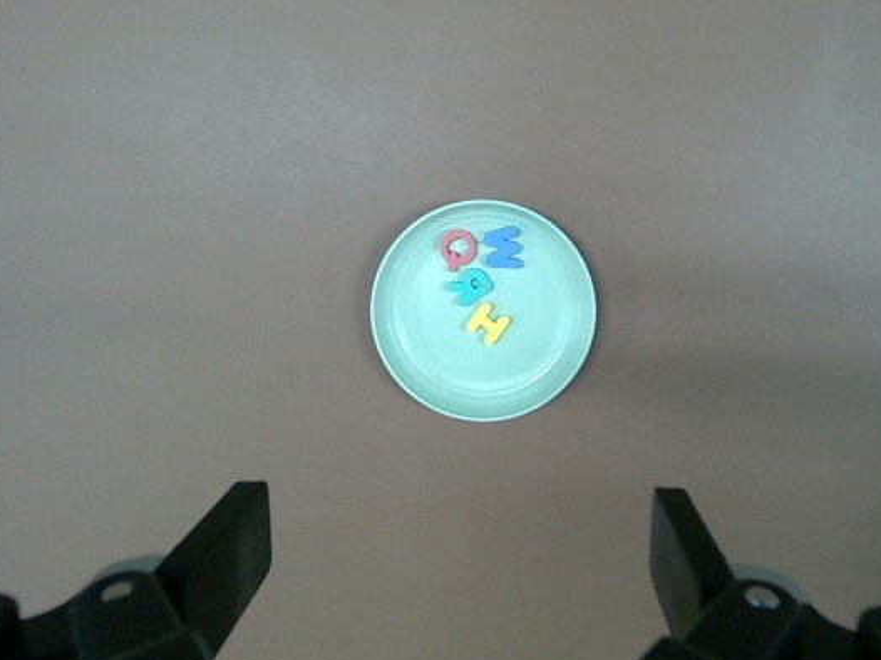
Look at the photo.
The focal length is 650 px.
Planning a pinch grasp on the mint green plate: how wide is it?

Approximately 20.0 centimeters

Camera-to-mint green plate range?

Approximately 60.5 centimeters

